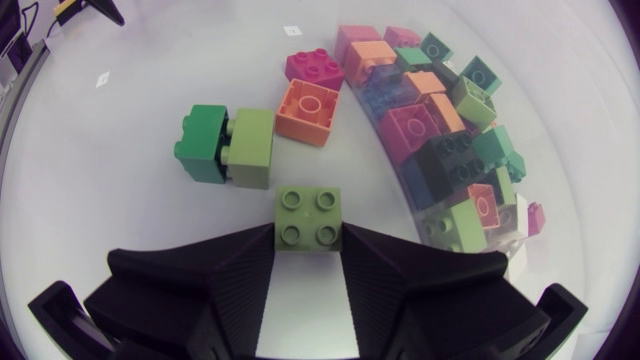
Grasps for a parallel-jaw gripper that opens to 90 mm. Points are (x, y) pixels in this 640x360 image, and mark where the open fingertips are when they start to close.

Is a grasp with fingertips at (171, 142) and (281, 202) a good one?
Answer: Yes

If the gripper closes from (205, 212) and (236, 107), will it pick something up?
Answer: Yes

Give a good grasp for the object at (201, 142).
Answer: [[221, 222], [234, 103]]

